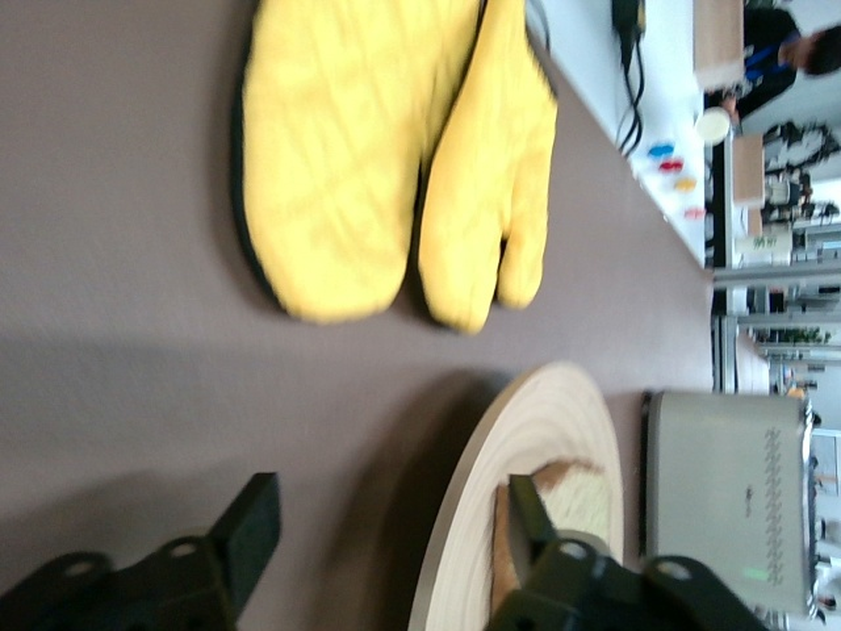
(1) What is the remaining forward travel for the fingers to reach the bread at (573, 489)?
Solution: About 18.6 centimetres, forward only.
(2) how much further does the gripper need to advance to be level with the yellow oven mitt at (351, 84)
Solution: 6.4 centimetres from the fingertips.
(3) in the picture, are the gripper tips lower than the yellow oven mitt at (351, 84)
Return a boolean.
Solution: True.
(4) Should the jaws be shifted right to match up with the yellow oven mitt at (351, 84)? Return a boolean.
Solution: false
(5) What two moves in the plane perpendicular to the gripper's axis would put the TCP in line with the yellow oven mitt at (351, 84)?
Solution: Move the gripper 2.1 centimetres left and 15.7 centimetres up.
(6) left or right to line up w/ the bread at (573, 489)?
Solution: Right, no doubt.
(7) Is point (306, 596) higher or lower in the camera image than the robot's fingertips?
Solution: Point (306, 596) is lower in the camera image.
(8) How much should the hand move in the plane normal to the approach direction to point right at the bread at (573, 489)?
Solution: The sideways and vertical offset from the gripper's axis to the bread at (573, 489) is 11.4 centimetres right and 7.2 centimetres down.
